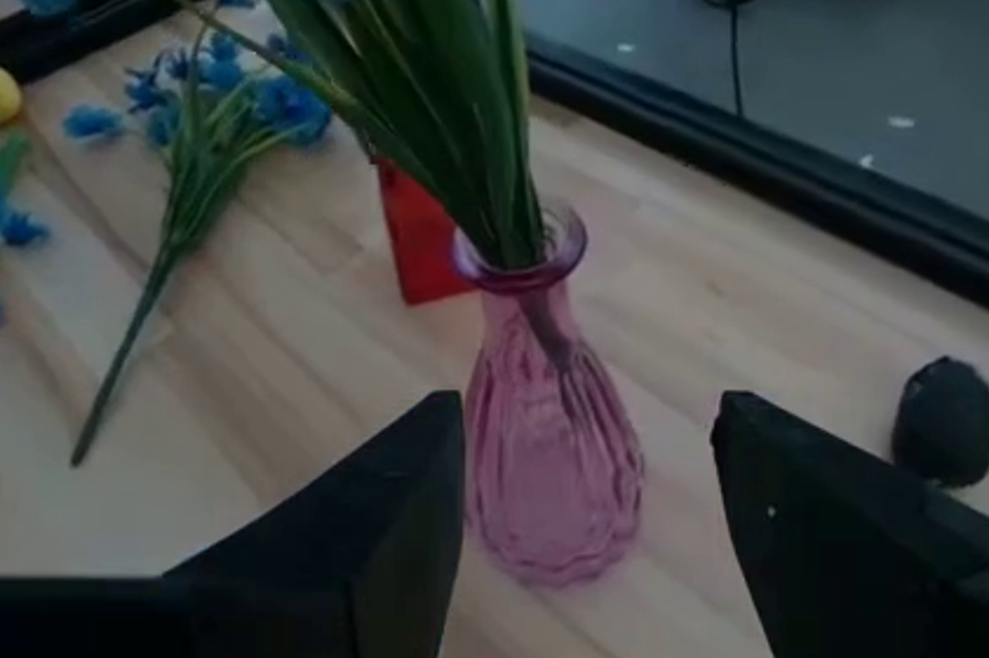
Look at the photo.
Query: Were the wrist camera rolled upside down about its lens axis, would the green stem at column 167, row 259 show up to the left or right of the pink vase at column 553, row 442?
Result: Right
Query: In the camera view, is neither 'the gripper is left of the green stem at column 167, row 259' nor 'the green stem at column 167, row 259 is right of the gripper' false?
Result: No
Query: Judging sizes from this photo as if everything were the same distance away, would you underestimate or overestimate the size of the pink vase at column 553, row 442 relative to the green stem at column 167, row 259?
Result: Overestimate
